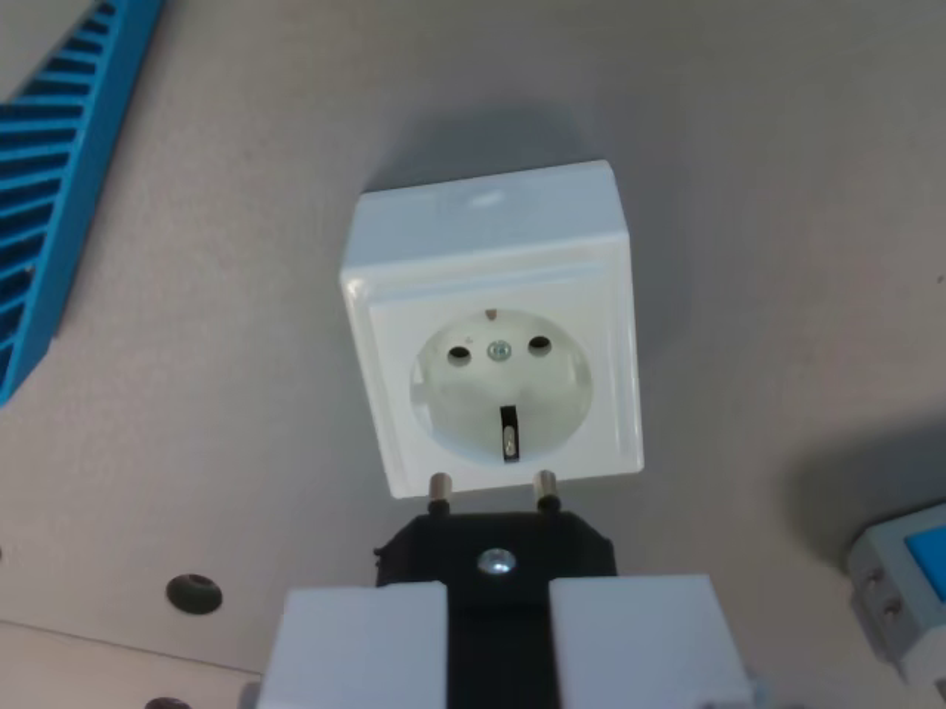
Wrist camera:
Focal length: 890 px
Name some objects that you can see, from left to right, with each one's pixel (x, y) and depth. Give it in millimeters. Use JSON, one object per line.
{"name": "blue plastic cable duct", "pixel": [58, 136], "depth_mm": 193}
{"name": "white power socket", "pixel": [491, 319], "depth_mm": 192}
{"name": "gray blue electrical box", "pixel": [897, 567], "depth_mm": 261}

